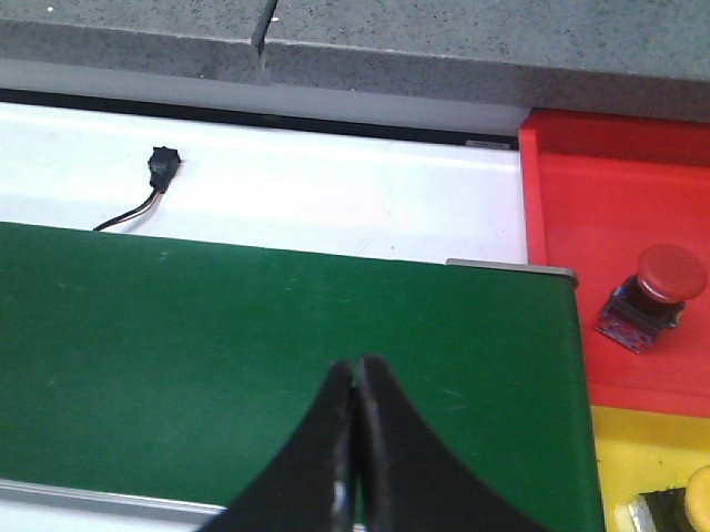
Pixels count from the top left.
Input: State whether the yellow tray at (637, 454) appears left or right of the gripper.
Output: right
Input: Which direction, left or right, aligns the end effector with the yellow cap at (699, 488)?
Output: right
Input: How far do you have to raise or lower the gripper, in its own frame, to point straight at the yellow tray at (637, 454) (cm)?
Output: down: 16.5 cm
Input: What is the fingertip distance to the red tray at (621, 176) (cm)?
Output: 42.9 cm
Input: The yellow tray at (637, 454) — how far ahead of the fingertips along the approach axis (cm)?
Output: 17.8 cm
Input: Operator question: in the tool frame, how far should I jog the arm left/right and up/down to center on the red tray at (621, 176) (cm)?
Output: right: 22.4 cm / down: 3.2 cm
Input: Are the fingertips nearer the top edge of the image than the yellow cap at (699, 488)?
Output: yes
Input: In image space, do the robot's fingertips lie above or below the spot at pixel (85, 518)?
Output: above
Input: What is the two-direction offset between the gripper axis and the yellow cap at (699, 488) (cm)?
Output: right: 16.0 cm / down: 12.3 cm
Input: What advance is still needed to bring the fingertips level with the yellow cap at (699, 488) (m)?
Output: 0.106 m
